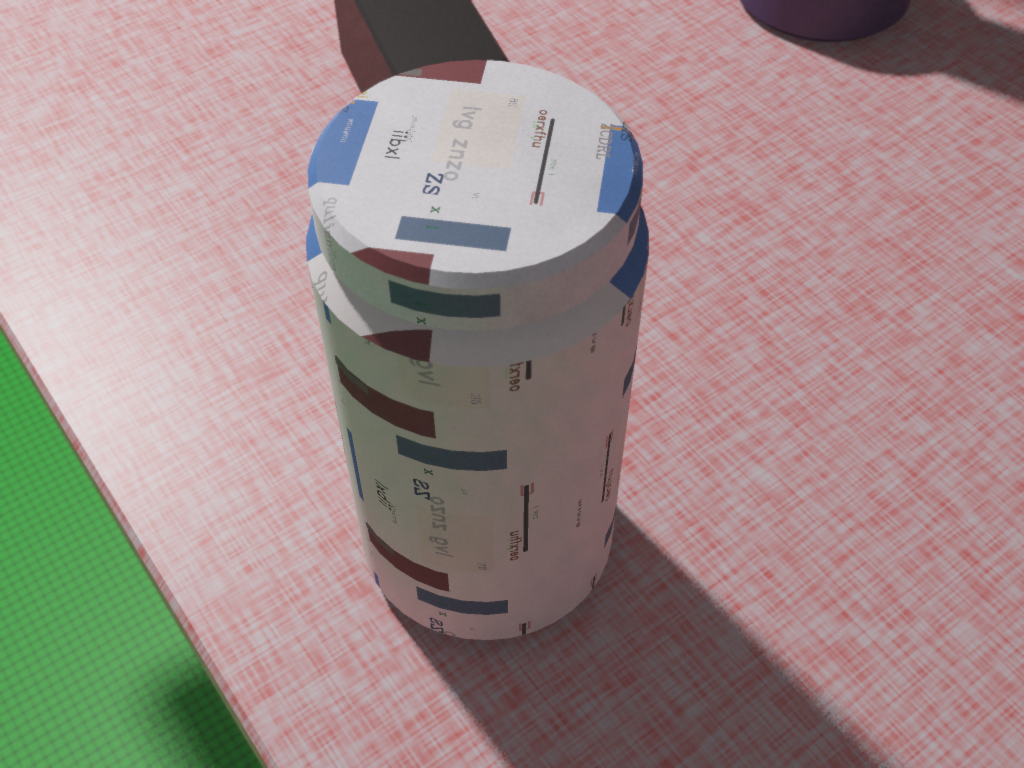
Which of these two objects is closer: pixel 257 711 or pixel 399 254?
pixel 399 254

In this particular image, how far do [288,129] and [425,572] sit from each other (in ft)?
0.715

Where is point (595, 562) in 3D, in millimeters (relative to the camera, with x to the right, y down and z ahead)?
(21, 46, 302)

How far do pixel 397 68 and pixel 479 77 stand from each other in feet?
0.511

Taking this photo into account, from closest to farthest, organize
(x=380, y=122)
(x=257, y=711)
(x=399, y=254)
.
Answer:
(x=399, y=254) < (x=380, y=122) < (x=257, y=711)

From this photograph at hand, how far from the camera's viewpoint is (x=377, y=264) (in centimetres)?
20.6

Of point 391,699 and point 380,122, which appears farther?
point 391,699

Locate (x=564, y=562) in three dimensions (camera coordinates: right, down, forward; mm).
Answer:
(13, 43, 285)

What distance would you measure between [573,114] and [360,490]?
0.337ft

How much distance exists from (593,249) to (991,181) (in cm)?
26.7

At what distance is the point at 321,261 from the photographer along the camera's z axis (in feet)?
0.750

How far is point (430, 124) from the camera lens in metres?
0.227

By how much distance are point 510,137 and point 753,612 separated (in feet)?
0.510

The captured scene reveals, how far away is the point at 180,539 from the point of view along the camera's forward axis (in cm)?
32.9

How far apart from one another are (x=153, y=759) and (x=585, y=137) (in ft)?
2.892

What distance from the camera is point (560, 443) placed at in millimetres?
242

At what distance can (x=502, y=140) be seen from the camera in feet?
0.735

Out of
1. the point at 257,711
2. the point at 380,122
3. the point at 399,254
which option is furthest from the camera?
the point at 257,711

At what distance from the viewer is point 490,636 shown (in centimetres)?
30.2

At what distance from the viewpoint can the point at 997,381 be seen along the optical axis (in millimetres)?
364

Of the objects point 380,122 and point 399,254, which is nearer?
point 399,254

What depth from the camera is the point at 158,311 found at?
38.2 centimetres

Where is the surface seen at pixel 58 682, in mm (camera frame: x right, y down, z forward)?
(-389, 256, 1011)
